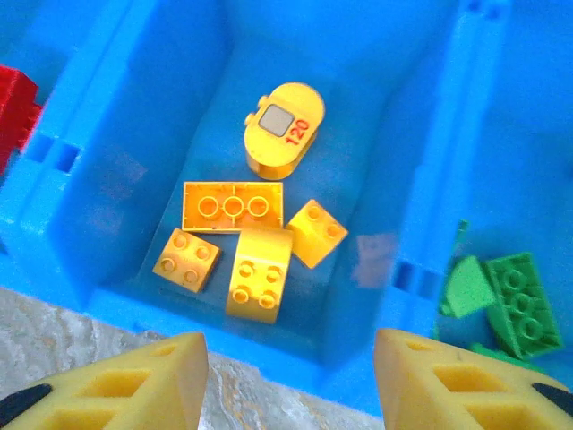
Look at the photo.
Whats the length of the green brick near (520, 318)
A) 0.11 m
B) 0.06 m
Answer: B)
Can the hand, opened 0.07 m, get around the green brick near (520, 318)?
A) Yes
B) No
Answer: A)
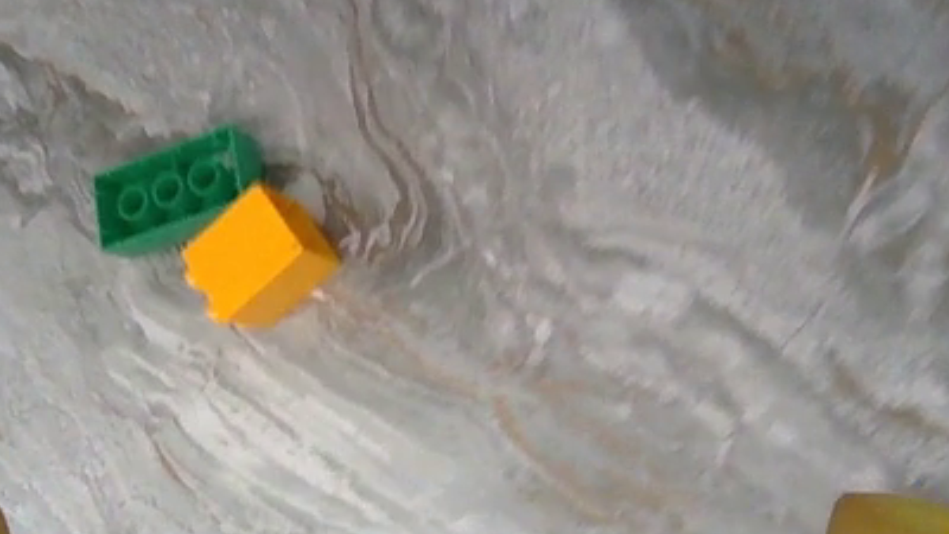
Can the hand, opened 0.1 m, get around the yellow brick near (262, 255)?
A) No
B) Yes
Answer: B)
